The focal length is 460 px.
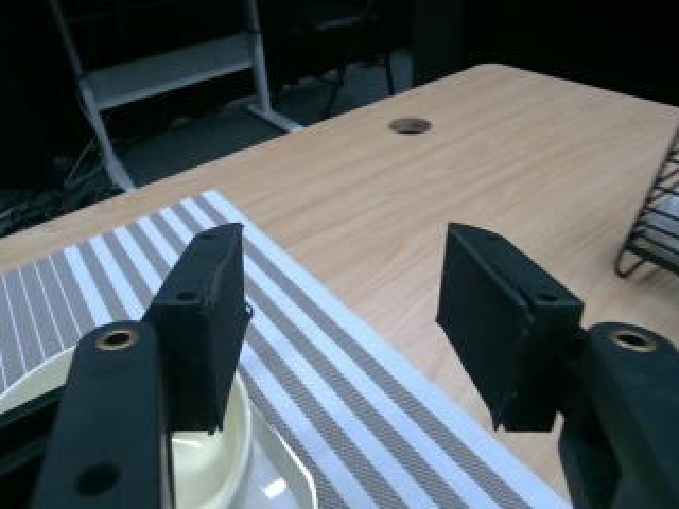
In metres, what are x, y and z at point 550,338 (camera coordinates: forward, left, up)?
(0.078, -0.035, -0.014)

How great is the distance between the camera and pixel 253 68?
2.090 meters

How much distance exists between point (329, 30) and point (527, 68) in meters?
0.841

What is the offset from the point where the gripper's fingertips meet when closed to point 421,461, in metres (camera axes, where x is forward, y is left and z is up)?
(0.126, -0.039, -0.104)

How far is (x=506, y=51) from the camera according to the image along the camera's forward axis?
58.31 inches

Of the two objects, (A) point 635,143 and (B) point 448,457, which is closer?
(B) point 448,457

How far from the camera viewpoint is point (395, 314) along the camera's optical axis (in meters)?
0.318

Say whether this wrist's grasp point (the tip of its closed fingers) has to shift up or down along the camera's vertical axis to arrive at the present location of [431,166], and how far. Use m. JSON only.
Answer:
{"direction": "up", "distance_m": 0.091}

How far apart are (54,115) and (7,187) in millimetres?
406

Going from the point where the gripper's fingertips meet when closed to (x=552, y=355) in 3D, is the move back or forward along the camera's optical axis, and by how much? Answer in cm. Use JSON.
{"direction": "back", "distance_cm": 3.3}

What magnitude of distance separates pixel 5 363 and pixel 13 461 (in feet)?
1.000

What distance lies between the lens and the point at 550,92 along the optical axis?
1.994 feet

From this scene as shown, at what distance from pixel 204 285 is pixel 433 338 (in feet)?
0.795

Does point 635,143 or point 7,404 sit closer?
point 7,404

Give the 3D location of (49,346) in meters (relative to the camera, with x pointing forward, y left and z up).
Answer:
(0.308, 0.203, -0.065)

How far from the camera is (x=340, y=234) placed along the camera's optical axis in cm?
39.2

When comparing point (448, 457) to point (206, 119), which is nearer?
point (448, 457)

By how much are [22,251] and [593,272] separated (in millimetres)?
473

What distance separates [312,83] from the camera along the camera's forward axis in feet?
8.442

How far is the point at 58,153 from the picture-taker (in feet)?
6.373

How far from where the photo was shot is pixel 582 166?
0.461 meters

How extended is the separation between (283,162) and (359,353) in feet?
0.894

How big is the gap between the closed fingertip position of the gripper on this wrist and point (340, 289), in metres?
0.229

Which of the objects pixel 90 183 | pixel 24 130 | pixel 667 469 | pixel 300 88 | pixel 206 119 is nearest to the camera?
pixel 667 469

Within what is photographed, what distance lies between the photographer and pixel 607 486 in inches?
2.63

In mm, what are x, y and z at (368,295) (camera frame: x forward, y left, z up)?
(334, -20, -30)

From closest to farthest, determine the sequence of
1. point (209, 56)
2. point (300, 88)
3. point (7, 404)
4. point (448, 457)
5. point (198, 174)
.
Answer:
1. point (7, 404)
2. point (448, 457)
3. point (198, 174)
4. point (209, 56)
5. point (300, 88)
